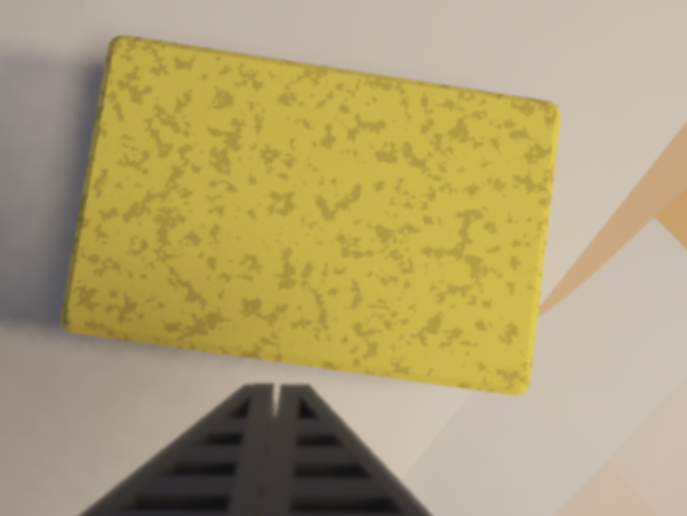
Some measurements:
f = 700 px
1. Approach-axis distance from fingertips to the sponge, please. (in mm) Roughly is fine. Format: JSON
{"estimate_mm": 66}
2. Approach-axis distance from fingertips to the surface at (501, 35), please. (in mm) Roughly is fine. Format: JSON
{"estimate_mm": 120}
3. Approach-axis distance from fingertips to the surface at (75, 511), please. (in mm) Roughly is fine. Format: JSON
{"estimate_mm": 50}
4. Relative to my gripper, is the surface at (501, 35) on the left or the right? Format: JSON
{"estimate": "right"}
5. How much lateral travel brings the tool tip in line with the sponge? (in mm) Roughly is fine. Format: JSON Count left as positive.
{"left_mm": -3}
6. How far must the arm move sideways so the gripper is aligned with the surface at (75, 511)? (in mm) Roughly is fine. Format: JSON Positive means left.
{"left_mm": 56}
